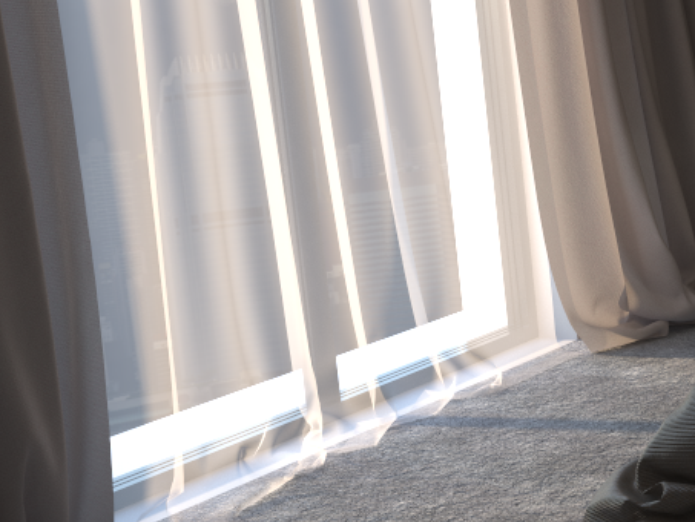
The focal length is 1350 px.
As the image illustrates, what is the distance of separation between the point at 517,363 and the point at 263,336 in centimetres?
97

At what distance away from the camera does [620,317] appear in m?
3.93

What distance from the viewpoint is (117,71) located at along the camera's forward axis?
8.93ft

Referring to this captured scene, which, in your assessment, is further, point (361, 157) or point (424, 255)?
point (424, 255)

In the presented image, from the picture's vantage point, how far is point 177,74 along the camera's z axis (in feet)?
9.37

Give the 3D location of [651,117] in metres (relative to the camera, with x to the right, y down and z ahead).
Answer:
(0.91, -0.43, 3.95)

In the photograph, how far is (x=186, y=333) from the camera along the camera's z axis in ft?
9.70

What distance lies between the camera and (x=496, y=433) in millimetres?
3205

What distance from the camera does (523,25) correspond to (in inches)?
145

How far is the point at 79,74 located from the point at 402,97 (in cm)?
94

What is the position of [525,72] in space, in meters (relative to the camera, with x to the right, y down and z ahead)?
(0.49, -0.52, 3.69)

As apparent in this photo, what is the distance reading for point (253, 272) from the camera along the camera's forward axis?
3030 mm

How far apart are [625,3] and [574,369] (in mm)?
1095

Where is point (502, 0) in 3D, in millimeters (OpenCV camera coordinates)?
(421, -712, 3645)

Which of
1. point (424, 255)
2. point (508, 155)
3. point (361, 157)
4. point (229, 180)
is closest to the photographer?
point (229, 180)

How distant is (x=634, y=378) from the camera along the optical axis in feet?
11.5

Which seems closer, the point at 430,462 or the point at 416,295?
the point at 430,462

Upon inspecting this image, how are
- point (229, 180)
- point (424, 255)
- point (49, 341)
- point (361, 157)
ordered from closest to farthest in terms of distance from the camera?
point (49, 341) → point (229, 180) → point (361, 157) → point (424, 255)

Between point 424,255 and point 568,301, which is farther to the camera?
point 568,301

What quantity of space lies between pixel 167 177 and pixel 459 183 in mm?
923

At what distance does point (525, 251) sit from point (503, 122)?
0.37 metres

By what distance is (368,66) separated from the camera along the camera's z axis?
3203 mm

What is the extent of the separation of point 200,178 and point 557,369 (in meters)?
1.29
